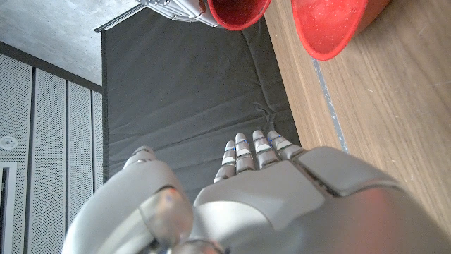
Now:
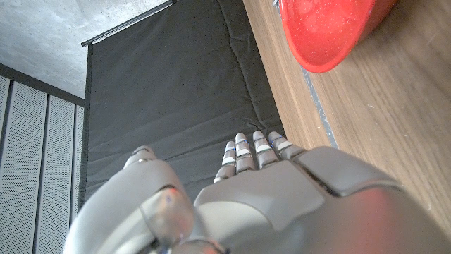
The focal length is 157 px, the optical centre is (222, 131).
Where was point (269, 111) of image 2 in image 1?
[278, 96]
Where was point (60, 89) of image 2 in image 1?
[77, 75]
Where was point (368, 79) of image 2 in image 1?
[369, 65]
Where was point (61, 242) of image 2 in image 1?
hidden
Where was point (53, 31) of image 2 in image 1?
[69, 18]
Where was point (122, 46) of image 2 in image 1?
[134, 31]
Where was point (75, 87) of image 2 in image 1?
[90, 73]
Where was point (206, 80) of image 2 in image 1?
[217, 65]
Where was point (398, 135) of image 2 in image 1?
[391, 116]
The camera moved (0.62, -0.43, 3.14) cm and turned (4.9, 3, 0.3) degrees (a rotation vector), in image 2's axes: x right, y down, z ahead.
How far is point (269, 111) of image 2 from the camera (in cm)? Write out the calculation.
Match in image 1: (278, 96)
Lens distortion: small
With the camera's turn undone = (278, 96) rotated by (-4.9, -3, -0.3) degrees = (268, 110)
Disparity in x = 268 - 269 = -1 px, too small to triangulate
Depth by eye: about 57.8 cm
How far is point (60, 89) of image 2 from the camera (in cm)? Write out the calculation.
Match in image 1: (77, 75)
Lens distortion: small, but non-square pixels can throw off triangulation
Depth by eye: about 134.0 cm
